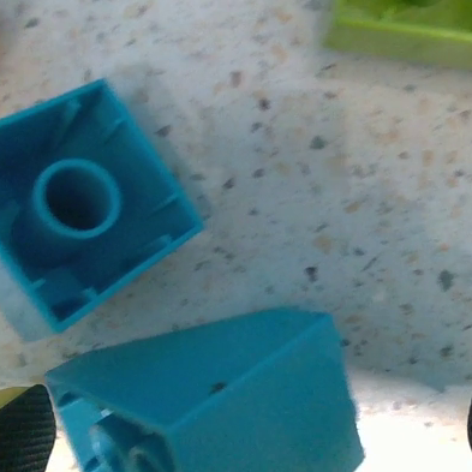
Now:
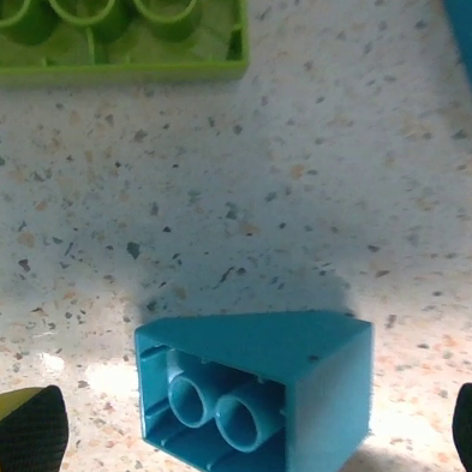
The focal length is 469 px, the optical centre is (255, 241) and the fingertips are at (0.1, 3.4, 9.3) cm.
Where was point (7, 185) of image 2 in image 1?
[320, 175]
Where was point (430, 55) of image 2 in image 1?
out of view
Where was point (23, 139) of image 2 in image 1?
[354, 122]
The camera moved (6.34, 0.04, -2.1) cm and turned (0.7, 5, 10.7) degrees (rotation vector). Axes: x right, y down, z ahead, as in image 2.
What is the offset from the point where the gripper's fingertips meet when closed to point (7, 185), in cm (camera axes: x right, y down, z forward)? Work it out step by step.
Same point in image 1: (320, 175)
Lens distortion: small
Without the rotation = (320, 175) rotated by (-0.7, -5, -10.7) degrees = (266, 174)
Disparity in x = 266 - 7 = 259 px
Pixels from centre = 266 - 255 = 11 px
Depth = (focal length * move right - pixels from centre * move ahead) / disparity = (469 * 6.34 - 11 * (-2.1)) / 259 = (2973.46 - (-23.1)) / 259 = 2996.56 / 259 = 11.6 cm
Right of the camera = (x - centre x) * depth / focal length = (7 - 255) * 11.6 / 469 = -6.1 cm
Down from the camera = (y - centre y) * depth / focal length = (185 - 241) * 11.6 / 469 = -1.4 cm
From the fingertips = (right, down, depth) - fingertips = (-6.1, -1.4, 11.6) - (0.1, 3.4, 9.3) = (-6.2, -4.8, 2.3) cm
If I closed now, would that point be between the fingertips? no
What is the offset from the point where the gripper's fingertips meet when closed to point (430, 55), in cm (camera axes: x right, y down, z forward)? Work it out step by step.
Same point in image 1: out of view, so can't triangulate
Estimated depth: about 11.8 cm
Right of the camera = (x - centre x) * depth / focal length = (430 - 255) * 11.8 / 469 = 4.4 cm
Down from the camera = (y - centre y) * depth / focal length = (55 - 241) * 11.8 / 469 = -4.7 cm
From the fingertips = (right, down, depth) - fingertips = (4.4, -4.7, 11.8) - (0.1, 3.4, 9.3) = (4.3, -8.1, 2.5) cm
If I closed now, would that point be between the fingertips? no
